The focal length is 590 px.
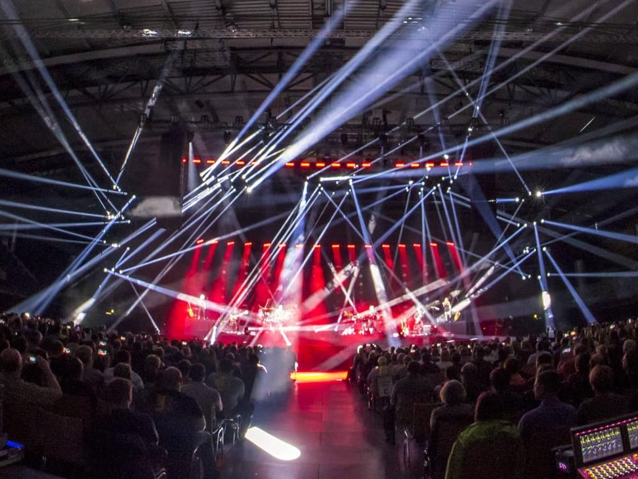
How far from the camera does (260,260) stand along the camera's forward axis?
20.1 meters

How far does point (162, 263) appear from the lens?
714 inches

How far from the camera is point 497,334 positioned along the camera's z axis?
19.7 m

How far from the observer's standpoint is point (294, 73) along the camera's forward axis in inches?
468

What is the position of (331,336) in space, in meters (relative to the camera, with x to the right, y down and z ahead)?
(0.38, 2.87, 17.57)

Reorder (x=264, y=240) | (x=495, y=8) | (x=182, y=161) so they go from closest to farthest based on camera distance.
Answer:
(x=495, y=8)
(x=182, y=161)
(x=264, y=240)

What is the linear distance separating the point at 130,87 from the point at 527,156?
999 centimetres

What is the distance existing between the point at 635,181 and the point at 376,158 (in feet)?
21.3

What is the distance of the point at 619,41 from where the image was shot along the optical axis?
380 inches

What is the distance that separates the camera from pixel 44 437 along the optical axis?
3261 millimetres

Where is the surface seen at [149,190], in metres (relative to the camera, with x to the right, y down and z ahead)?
(-3.40, -0.97, 11.88)

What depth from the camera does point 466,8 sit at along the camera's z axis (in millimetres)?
9569

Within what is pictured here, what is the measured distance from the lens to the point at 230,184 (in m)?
15.6

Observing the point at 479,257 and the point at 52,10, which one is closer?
the point at 52,10

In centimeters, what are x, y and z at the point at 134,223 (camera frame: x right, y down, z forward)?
(-484, -43, 1558)

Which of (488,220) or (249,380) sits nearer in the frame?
(249,380)

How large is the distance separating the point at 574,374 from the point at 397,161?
11.3 meters

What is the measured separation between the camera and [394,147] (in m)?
14.6

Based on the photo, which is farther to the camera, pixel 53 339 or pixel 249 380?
pixel 249 380

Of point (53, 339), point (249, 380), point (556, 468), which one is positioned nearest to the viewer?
point (556, 468)

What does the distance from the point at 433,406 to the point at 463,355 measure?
185 inches

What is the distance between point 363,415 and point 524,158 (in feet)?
31.9

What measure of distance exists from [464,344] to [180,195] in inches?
251
